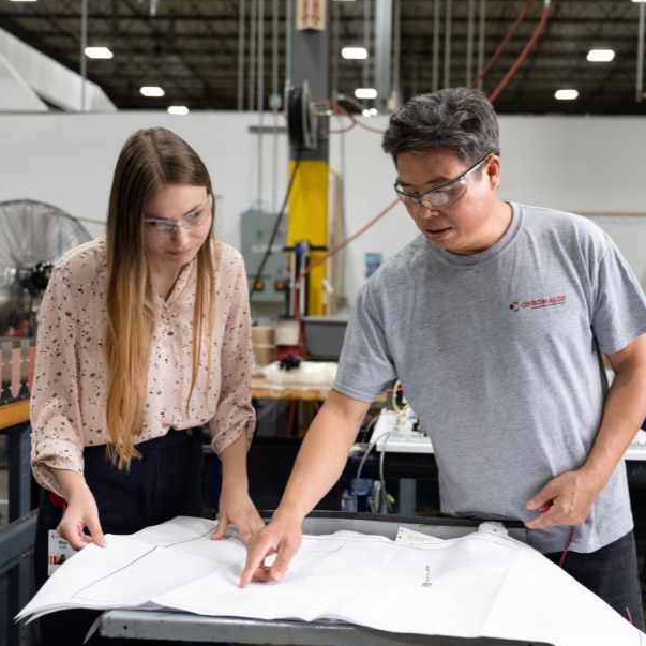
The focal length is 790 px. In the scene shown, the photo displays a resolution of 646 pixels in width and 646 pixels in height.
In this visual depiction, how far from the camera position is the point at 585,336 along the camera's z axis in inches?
40.3

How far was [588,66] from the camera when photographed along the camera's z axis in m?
10.4

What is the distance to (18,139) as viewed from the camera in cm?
601

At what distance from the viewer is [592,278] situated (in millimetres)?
1010

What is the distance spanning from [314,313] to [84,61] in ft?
10.5

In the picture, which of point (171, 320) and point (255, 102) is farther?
point (255, 102)

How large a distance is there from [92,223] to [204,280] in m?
4.82

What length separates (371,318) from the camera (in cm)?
111

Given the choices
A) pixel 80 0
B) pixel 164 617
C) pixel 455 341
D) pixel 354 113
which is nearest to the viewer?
pixel 164 617

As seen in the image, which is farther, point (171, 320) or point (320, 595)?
point (171, 320)

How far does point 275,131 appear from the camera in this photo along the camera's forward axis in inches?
228

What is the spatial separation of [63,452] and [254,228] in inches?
183

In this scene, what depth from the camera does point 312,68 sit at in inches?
154

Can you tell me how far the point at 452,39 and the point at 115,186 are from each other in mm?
9267

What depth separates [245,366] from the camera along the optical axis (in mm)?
1209

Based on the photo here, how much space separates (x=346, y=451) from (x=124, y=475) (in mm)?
322

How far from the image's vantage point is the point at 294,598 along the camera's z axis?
2.72ft

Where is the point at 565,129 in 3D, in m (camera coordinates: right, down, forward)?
(1.82, -1.46, 5.91)

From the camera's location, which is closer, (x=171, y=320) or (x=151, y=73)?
(x=171, y=320)

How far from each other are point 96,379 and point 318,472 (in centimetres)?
34

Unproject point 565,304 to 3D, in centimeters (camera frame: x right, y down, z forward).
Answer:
(31, -2, 101)

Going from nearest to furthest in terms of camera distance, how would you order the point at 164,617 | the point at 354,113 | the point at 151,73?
the point at 164,617 → the point at 354,113 → the point at 151,73

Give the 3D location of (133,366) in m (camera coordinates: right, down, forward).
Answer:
(-0.26, 0.06, 1.08)
